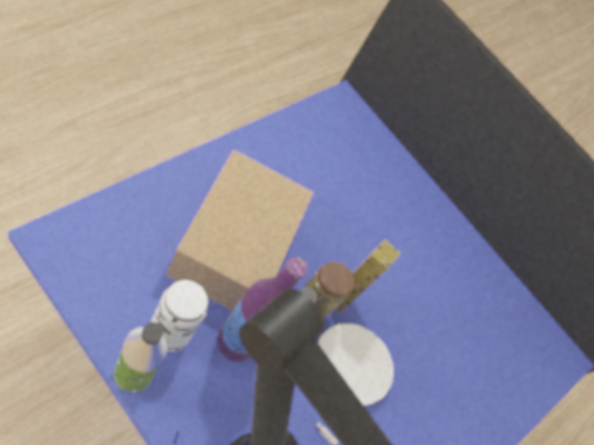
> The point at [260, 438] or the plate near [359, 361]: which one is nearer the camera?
the point at [260, 438]
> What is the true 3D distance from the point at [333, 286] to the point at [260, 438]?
31.9 cm
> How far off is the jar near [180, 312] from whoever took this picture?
98.7 cm
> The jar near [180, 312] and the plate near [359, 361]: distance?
39.7 cm
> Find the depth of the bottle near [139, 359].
91.5 cm
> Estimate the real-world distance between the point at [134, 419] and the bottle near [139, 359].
16.7 cm
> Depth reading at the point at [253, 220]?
118.2 cm
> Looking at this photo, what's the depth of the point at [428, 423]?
121.4 cm
